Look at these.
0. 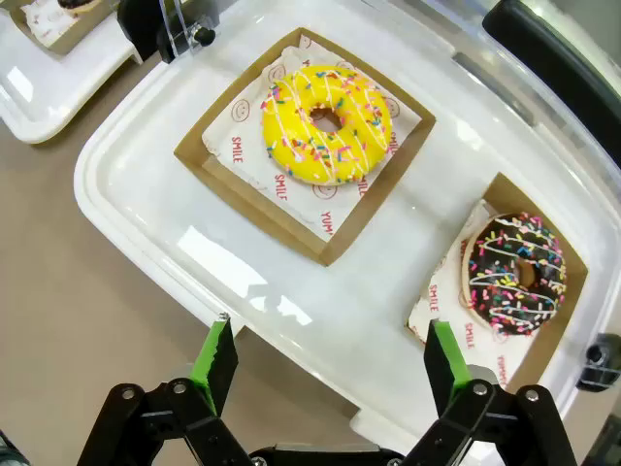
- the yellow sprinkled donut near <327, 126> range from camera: 245 millimetres
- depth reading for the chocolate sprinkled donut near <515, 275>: 225 millimetres
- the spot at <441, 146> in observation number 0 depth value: 273 millimetres
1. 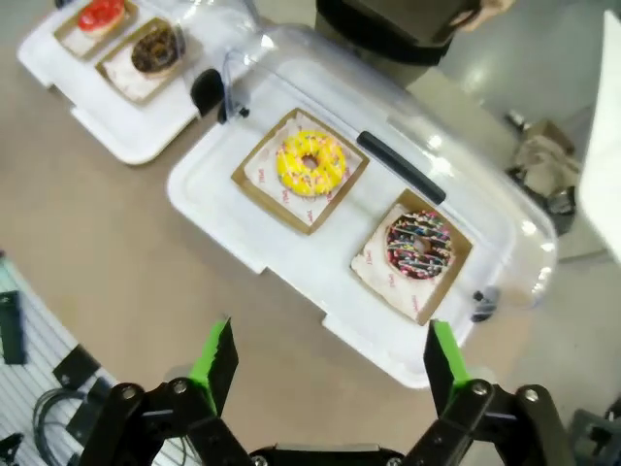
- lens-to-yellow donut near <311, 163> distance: 483 millimetres
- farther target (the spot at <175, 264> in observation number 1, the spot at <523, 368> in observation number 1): the spot at <523, 368> in observation number 1
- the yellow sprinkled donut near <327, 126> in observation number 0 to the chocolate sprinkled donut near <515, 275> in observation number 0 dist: 175 millimetres
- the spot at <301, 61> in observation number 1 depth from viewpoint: 502 millimetres
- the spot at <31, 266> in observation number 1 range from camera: 411 millimetres
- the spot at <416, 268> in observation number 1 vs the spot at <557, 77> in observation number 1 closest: the spot at <416, 268> in observation number 1
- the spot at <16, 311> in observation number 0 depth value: 219 millimetres
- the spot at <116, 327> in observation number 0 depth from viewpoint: 229 millimetres
